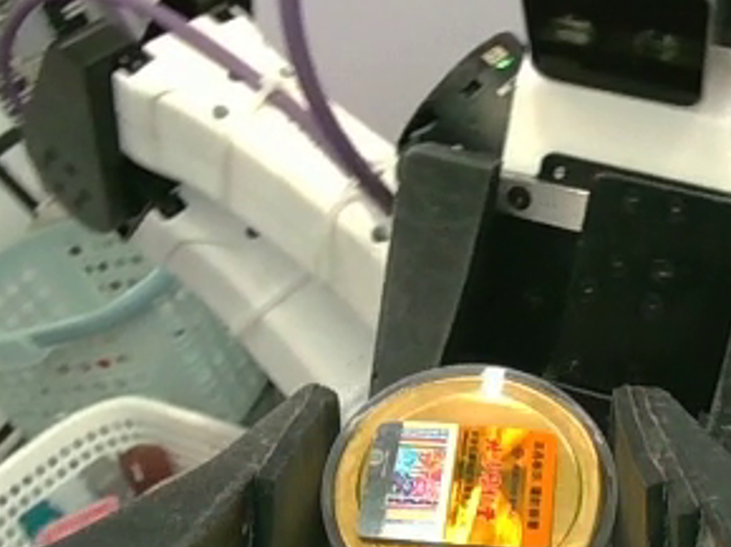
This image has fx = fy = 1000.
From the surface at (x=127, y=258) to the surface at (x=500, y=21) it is 0.512 metres.
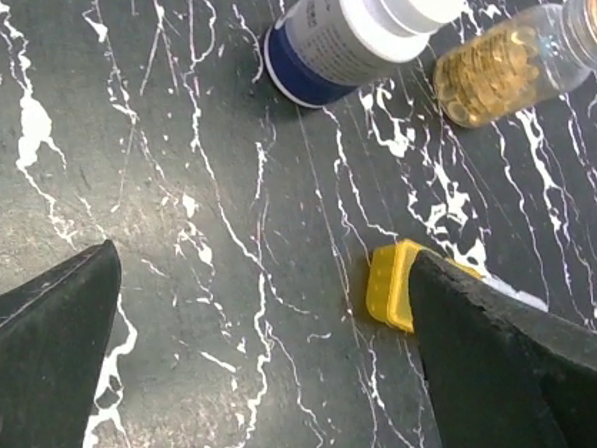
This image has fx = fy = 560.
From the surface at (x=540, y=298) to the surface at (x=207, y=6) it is 0.267 metres.
